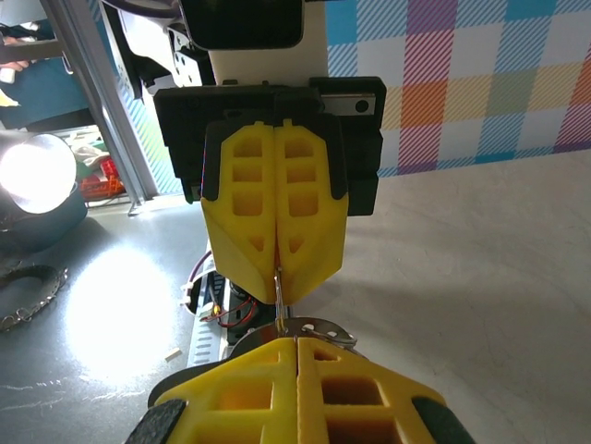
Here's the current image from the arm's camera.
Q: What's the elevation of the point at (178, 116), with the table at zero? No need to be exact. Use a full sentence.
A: Measured up from the table, the point at (178, 116) is at 0.34 metres.
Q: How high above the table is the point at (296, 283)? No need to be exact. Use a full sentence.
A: The point at (296, 283) is 0.31 metres above the table.
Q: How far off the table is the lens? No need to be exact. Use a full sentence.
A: The camera is 0.39 metres above the table.
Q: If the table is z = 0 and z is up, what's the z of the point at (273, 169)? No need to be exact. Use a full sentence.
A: The point at (273, 169) is 0.33 metres above the table.
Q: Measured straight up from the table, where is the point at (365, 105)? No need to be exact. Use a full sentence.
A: Measured up from the table, the point at (365, 105) is at 0.33 metres.
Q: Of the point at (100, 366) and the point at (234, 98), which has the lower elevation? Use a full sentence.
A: Of the point at (100, 366) and the point at (234, 98), the point at (100, 366) is lower.
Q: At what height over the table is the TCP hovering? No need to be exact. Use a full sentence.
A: To bring its tips level with the table, the hand must descend 0.30 metres.
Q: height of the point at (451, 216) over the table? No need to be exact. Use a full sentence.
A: The point at (451, 216) is 0.00 metres above the table.
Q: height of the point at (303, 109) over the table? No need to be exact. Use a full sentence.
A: Measured up from the table, the point at (303, 109) is at 0.34 metres.
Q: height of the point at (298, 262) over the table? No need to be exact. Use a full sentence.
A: Relative to the table, the height of the point at (298, 262) is 0.31 metres.
